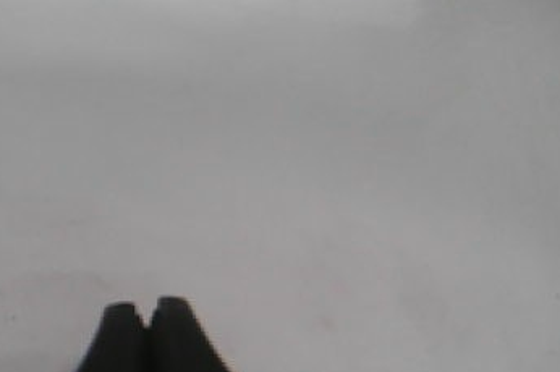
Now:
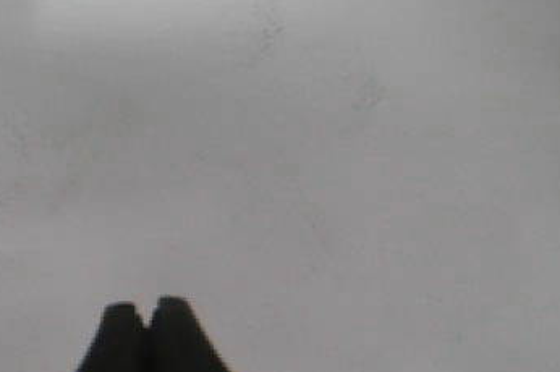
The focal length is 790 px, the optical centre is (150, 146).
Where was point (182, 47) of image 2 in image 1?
out of view
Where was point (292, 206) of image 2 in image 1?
out of view
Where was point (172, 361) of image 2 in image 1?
on the gripper
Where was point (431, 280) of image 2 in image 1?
[361, 92]
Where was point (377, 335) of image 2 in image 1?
[296, 144]
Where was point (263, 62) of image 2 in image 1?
out of view
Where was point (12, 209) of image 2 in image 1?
out of view
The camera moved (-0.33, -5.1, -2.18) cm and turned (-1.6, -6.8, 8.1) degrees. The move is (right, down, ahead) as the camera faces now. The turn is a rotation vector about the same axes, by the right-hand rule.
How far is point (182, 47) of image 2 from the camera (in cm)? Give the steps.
Match in image 1: out of view, so can't triangulate
Estimated depth ~ 18.6 cm
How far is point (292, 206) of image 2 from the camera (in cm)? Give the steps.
Match in image 1: out of view, so can't triangulate
Estimated depth ~ 17.8 cm
